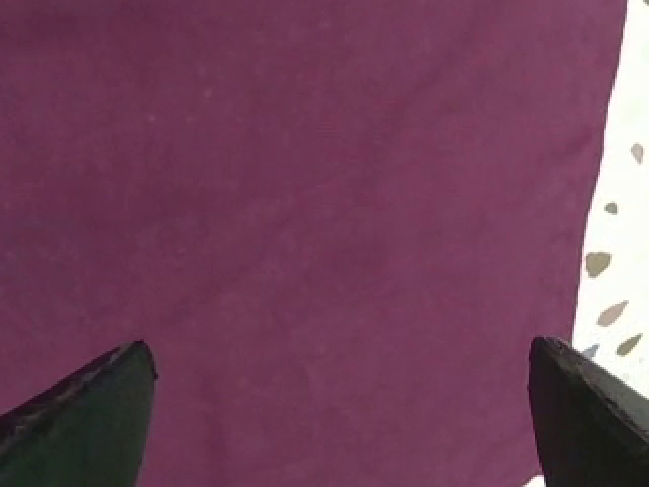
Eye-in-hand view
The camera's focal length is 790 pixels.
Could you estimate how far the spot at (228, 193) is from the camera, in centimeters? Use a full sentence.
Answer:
The distance from the camera to the spot at (228, 193) is 26.4cm.
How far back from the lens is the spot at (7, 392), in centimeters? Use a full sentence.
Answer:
The depth of the spot at (7, 392) is 25.9cm.
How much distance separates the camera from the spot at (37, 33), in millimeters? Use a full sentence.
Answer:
The range from the camera to the spot at (37, 33) is 217mm.
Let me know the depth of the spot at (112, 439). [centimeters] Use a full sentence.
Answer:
The depth of the spot at (112, 439) is 12.7cm.
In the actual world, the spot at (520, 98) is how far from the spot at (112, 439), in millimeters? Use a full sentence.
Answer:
Between the spot at (520, 98) and the spot at (112, 439), the distance is 224mm.
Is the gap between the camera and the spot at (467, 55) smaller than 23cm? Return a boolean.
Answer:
False
